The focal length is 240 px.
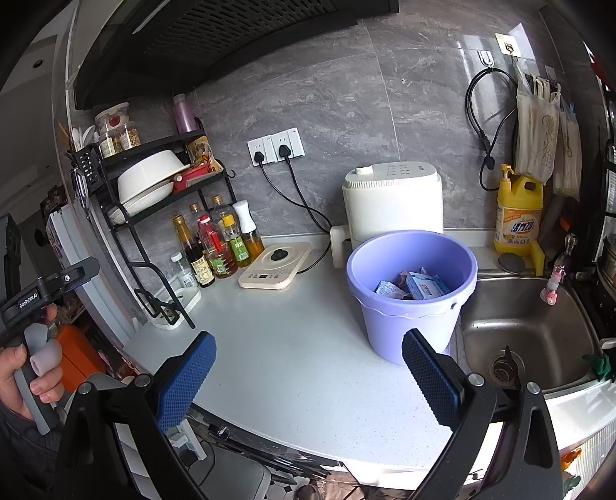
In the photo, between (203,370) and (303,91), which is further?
(303,91)

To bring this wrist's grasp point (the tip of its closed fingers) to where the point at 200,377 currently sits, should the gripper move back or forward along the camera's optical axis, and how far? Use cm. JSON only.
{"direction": "back", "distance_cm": 4.1}

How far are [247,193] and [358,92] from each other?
1.602 ft

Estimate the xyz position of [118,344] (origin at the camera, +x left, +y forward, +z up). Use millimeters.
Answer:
(914, 816, -386)

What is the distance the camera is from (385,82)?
43.8 centimetres

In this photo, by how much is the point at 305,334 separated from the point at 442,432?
1.066ft

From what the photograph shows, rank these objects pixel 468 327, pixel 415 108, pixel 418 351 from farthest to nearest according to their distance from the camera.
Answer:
pixel 468 327 → pixel 415 108 → pixel 418 351

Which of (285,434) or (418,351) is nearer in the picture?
(418,351)

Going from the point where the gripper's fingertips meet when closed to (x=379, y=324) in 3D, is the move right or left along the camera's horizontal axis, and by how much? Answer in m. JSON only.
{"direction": "right", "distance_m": 0.098}

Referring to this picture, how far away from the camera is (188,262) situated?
0.700 metres

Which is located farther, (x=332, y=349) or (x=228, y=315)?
(x=228, y=315)

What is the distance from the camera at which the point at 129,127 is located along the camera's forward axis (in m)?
0.415

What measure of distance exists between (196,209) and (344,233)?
20.74 inches

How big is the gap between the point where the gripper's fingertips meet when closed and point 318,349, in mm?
328

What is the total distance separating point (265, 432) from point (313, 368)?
0.475ft

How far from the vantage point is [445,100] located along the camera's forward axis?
0.405 metres

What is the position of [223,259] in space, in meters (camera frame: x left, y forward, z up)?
(0.276, 0.737, 0.016)

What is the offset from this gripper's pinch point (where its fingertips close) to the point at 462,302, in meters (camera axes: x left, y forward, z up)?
(-0.187, 0.112, -0.010)

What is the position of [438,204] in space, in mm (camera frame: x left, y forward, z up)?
(-242, 381, 110)

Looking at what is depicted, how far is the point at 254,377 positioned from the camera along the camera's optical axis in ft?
1.318

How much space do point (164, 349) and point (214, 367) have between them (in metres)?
0.193

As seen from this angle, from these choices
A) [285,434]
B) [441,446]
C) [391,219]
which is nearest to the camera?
[441,446]

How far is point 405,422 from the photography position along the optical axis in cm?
26.2

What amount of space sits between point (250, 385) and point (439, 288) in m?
0.370

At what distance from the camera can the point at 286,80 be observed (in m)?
0.512

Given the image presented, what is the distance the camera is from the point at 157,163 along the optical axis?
44.3 cm

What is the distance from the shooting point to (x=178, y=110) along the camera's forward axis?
57.3 centimetres
